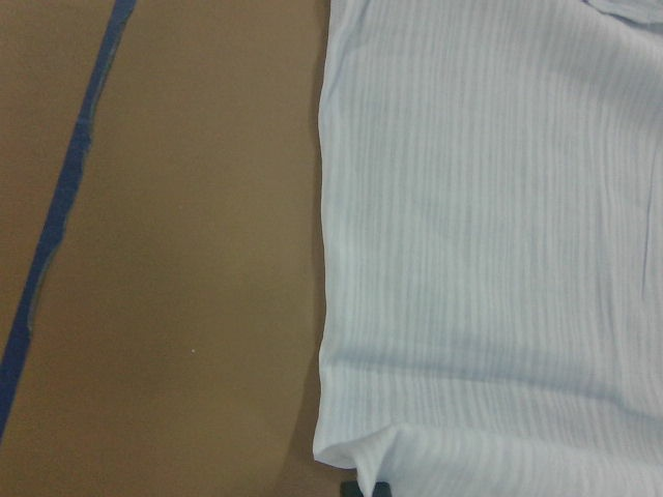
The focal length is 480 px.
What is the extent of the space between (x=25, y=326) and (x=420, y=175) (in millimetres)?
192

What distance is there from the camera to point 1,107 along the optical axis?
8.72 inches

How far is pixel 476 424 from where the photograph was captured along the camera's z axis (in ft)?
0.718

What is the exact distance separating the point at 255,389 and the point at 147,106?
5.58 inches

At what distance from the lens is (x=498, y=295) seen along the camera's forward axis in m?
0.231

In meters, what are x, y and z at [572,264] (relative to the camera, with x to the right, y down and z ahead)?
(0.118, 0.006, 0.237)

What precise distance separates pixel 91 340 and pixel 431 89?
19.9 cm

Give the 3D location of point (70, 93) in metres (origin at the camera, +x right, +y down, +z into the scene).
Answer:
(-0.122, -0.074, 0.226)

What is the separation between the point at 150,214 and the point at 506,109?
7.17 inches

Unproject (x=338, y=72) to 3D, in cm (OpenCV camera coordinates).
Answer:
(0.3, -8.9, 24.0)

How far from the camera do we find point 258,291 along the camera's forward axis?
0.221 metres

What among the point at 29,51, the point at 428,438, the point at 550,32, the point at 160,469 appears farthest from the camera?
the point at 550,32

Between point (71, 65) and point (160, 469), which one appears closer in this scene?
point (160, 469)

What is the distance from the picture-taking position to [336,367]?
0.711 feet

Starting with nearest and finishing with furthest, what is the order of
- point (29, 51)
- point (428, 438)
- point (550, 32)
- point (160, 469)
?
point (428, 438)
point (160, 469)
point (29, 51)
point (550, 32)

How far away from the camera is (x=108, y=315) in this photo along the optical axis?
0.213 meters

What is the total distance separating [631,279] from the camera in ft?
0.782

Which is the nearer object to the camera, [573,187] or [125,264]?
[125,264]

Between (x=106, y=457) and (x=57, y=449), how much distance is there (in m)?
0.021

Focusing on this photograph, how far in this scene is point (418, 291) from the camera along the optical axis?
22.7 cm

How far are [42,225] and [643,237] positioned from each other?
0.946 ft

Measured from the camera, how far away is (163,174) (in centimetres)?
22.5
